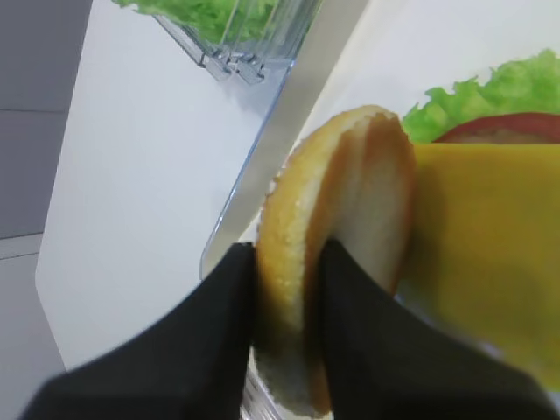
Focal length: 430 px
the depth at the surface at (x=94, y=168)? 0.512 m.
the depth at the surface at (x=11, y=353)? 0.673 m.
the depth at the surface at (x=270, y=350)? 0.108 m.
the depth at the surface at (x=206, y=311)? 0.080 m.
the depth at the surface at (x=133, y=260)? 0.460 m.
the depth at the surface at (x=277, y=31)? 0.228 m.
